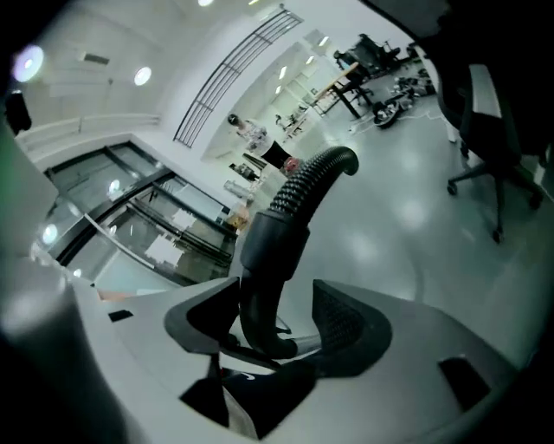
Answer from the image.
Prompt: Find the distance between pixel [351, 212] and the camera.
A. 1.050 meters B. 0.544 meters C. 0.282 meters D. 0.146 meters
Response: A

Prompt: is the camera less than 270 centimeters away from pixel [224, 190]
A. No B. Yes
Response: A

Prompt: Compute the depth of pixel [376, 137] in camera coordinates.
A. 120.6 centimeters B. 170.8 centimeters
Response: A

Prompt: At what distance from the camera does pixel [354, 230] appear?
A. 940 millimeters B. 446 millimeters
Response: A

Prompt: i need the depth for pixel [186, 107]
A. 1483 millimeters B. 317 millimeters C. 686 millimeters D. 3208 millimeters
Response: D

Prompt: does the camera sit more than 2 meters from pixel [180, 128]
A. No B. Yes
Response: B

